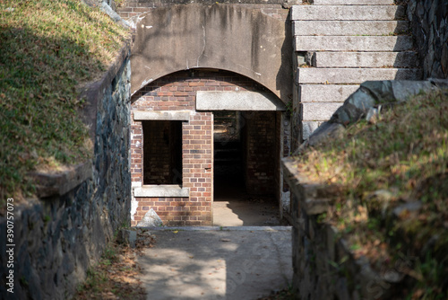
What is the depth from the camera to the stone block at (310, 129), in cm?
732.4
